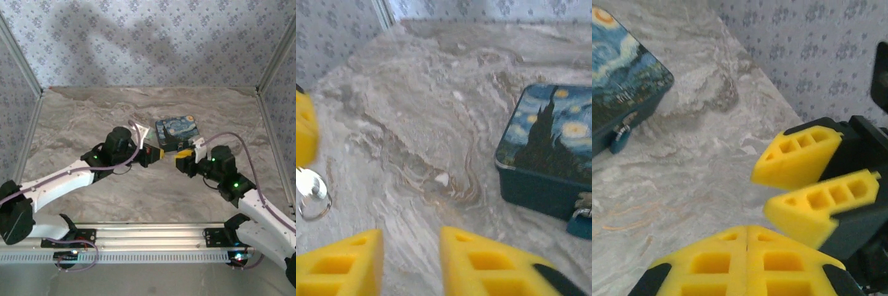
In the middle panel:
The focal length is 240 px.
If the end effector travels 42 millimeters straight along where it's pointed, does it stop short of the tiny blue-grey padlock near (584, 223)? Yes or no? Yes
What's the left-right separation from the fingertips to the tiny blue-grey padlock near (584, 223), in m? 0.160 meters right
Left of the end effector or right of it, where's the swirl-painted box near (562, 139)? Right
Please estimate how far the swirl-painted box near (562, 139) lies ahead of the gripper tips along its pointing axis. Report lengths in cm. 13.8 centimeters
